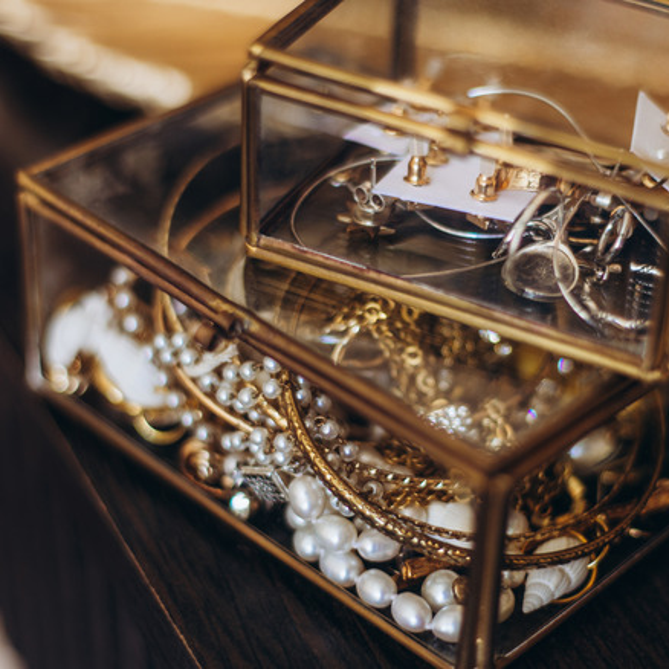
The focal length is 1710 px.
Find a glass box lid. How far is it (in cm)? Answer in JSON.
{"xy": [313, 315], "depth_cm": 41.0}
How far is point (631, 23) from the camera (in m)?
0.441
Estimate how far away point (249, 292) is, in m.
0.414
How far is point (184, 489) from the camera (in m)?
0.442
